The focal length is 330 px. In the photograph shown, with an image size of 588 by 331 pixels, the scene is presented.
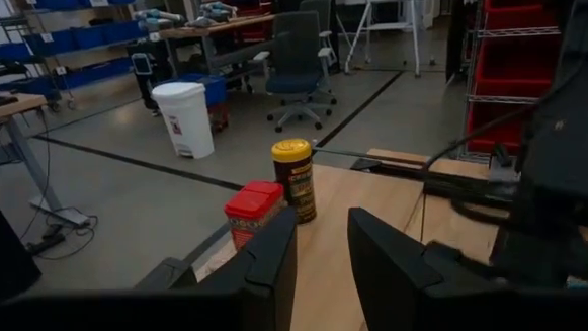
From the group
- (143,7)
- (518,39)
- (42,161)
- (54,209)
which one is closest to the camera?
(518,39)

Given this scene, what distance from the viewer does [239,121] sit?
3.53m

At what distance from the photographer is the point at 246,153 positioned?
2.84 meters

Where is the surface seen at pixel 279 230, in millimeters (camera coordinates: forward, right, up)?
(86, -4, -17)

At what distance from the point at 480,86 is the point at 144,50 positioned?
3.21 m

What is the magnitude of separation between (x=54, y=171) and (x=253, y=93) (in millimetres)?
2424

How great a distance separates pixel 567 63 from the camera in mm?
354

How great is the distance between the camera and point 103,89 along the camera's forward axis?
5.13 m

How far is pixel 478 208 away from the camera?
65.9 centimetres

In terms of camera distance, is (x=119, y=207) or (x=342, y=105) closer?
(x=119, y=207)

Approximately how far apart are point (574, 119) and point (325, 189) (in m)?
0.31

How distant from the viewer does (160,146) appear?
3166mm

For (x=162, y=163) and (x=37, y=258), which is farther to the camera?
(x=162, y=163)

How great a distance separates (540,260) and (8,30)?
5.97 meters

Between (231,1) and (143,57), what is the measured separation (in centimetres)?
186.2

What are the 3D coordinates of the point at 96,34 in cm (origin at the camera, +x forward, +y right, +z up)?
(484.0, -292.7, 193.7)

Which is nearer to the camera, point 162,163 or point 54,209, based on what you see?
point 54,209

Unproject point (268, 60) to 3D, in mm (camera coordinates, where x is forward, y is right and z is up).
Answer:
(3653, -282, 1173)

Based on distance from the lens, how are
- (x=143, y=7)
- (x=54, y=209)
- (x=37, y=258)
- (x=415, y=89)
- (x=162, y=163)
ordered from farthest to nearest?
(x=143, y=7)
(x=415, y=89)
(x=162, y=163)
(x=54, y=209)
(x=37, y=258)

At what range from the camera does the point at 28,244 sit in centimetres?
195.1

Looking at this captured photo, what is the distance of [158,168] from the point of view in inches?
108.18

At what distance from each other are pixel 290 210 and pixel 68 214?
259.2 centimetres

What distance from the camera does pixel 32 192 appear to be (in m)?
2.58
